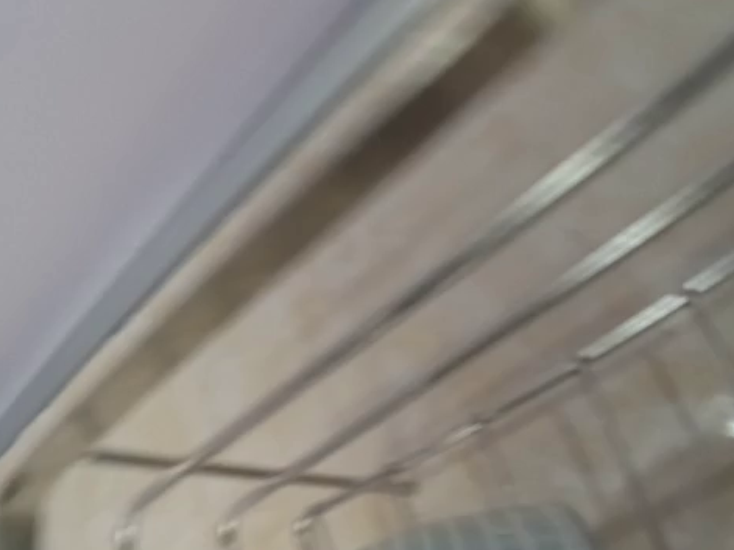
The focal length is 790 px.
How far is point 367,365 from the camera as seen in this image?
24.5cm

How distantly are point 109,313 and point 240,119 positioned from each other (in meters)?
0.115

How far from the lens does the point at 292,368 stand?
267 mm

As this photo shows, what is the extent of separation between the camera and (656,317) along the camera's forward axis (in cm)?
18.0

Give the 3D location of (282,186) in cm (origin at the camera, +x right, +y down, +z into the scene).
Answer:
(-3.0, -3.1, 27.7)

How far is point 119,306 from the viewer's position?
0.349 m

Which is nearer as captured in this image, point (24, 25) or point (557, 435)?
point (557, 435)

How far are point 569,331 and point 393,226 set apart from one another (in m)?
0.067

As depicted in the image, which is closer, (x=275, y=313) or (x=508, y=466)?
(x=508, y=466)

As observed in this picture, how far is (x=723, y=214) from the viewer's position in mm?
175

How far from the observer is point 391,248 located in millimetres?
241

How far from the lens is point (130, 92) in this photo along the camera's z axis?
274 mm

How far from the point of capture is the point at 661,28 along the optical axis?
0.187 meters

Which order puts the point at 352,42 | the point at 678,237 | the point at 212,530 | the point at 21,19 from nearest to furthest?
the point at 678,237, the point at 21,19, the point at 352,42, the point at 212,530

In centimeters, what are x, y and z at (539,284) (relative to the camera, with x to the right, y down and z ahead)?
(4.5, 0.2, 20.6)

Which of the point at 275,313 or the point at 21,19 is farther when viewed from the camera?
the point at 275,313

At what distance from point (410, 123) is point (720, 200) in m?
0.108

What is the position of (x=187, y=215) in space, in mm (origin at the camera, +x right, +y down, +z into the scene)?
(-73, -24, 318)

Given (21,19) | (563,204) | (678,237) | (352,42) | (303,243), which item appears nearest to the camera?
(303,243)

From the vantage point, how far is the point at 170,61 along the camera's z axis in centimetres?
26.9

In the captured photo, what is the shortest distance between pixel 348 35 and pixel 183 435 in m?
0.165

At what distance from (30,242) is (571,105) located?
0.770 feet
